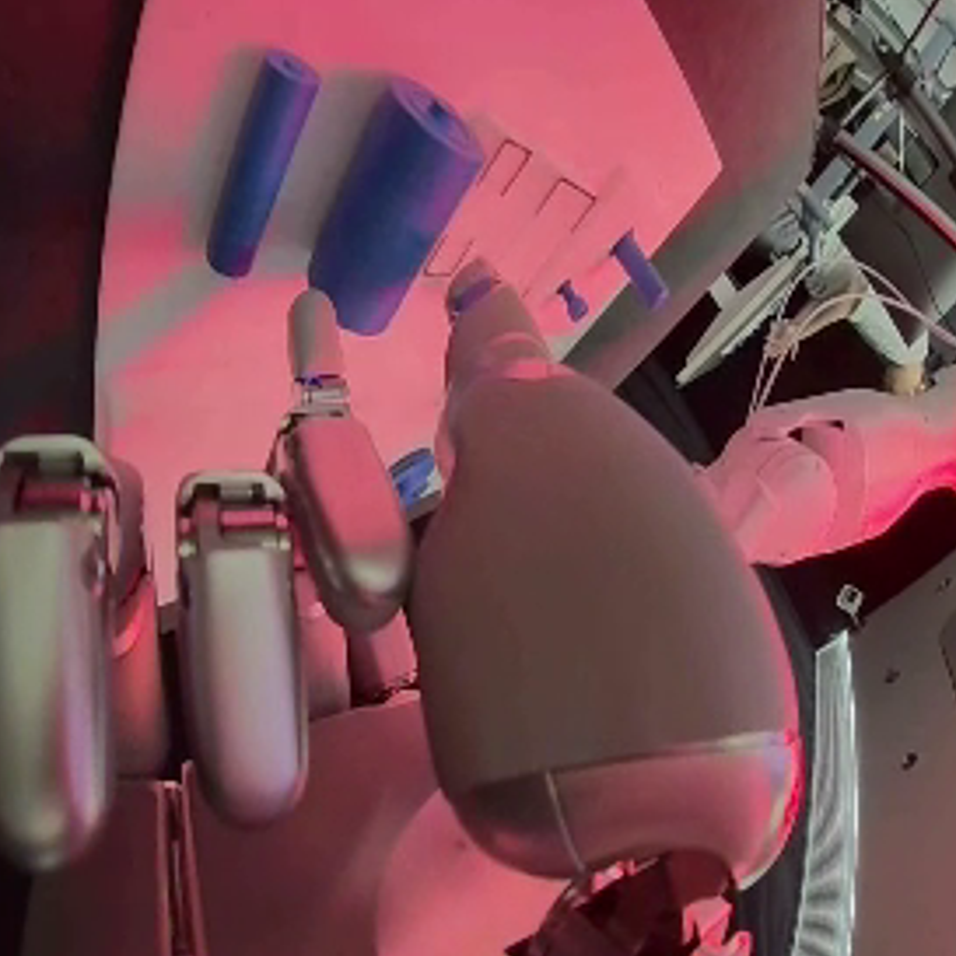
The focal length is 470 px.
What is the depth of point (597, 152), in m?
0.206
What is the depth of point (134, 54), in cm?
8.2
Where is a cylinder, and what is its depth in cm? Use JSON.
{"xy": [414, 162], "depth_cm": 11.7}
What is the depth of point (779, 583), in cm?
224.9
